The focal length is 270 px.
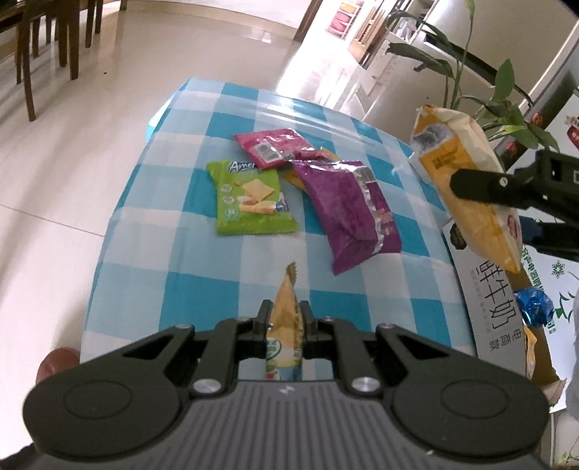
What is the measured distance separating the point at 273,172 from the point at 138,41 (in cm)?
156.6

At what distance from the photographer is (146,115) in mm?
693

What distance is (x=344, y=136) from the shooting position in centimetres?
37.7

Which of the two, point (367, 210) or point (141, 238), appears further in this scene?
point (367, 210)

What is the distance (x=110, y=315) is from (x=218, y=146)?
0.200 metres

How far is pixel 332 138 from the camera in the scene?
14.17 inches

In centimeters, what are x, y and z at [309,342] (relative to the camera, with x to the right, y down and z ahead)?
(0.9, 3.8, 9.7)

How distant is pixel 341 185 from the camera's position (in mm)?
236

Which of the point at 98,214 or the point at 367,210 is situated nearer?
the point at 367,210

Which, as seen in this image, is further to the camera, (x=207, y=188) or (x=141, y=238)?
(x=207, y=188)

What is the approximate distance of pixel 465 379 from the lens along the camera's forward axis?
53 mm

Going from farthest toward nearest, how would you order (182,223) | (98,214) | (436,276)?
(98,214) > (436,276) > (182,223)

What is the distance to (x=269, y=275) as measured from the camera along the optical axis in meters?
0.209

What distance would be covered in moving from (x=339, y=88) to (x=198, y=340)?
175.7cm

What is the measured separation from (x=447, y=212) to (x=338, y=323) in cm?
40.1

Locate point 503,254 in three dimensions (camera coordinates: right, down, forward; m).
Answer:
(0.132, 0.008, 0.124)

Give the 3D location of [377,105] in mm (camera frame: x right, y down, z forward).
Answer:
(376, -566, 960)

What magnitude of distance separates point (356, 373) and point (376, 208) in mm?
210

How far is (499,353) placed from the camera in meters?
0.207

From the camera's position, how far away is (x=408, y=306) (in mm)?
239

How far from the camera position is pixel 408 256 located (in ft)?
0.916

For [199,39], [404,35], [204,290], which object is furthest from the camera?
[199,39]

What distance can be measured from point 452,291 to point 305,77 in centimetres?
150.2
